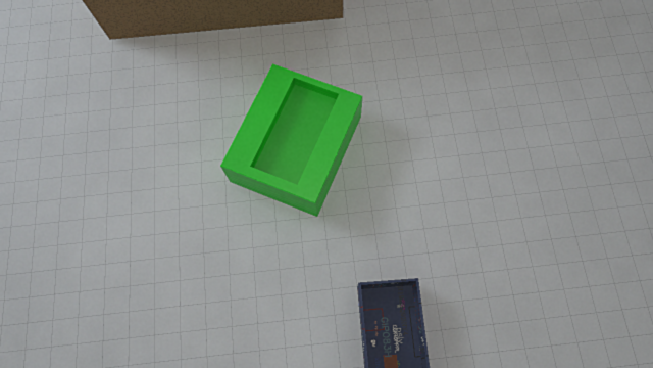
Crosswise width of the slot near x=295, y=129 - 40 mm
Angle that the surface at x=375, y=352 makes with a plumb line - 90°
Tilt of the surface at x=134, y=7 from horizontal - 90°
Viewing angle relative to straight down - 19°
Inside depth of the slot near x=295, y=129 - 11 mm
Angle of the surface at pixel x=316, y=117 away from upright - 90°
